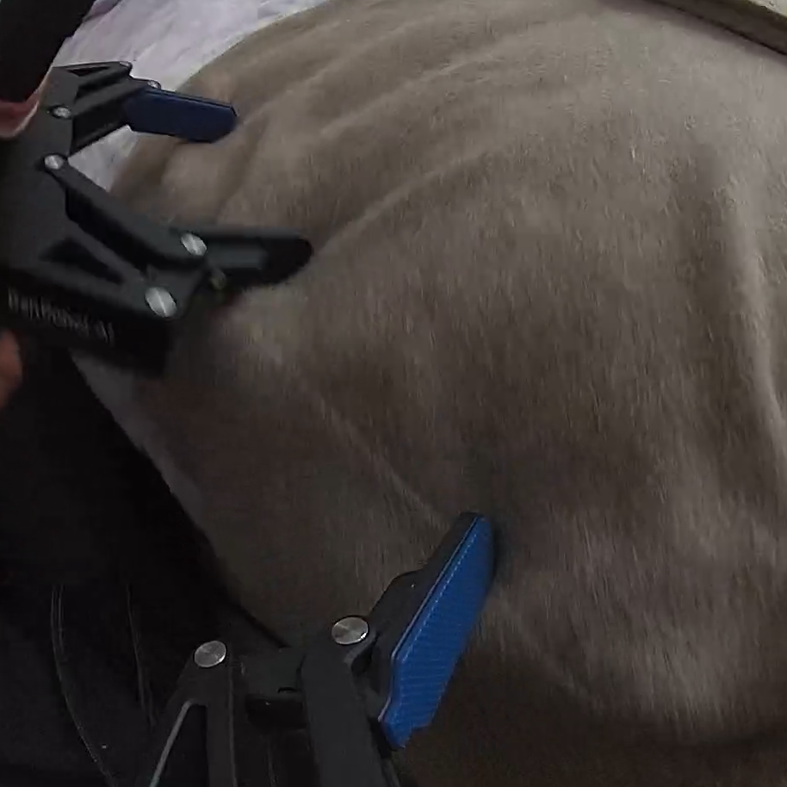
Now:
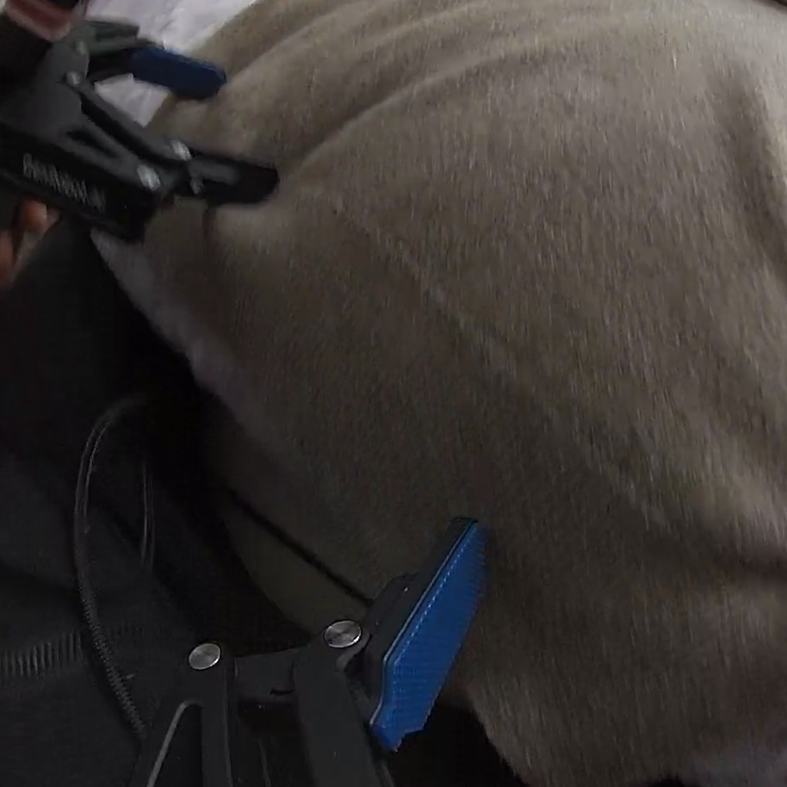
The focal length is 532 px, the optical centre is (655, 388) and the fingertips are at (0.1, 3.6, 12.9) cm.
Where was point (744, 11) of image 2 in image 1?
[718, 64]
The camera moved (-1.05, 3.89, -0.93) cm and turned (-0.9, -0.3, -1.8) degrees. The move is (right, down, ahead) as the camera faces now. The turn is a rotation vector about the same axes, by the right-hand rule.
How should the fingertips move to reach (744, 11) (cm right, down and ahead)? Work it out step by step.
Same point in image 1: (718, 64)
Lens distortion: too large to triangulate
Depth by eye ≈ 21.2 cm
Right of the camera ≈ 4.4 cm
Down from the camera ≈ -18.7 cm
Offset = (right, down, depth) − fingertips = (4.4, -18.7, 21.2) − (0.1, 3.6, 12.9) = (4.3, -22.3, 8.3) cm
Between the fingers? no
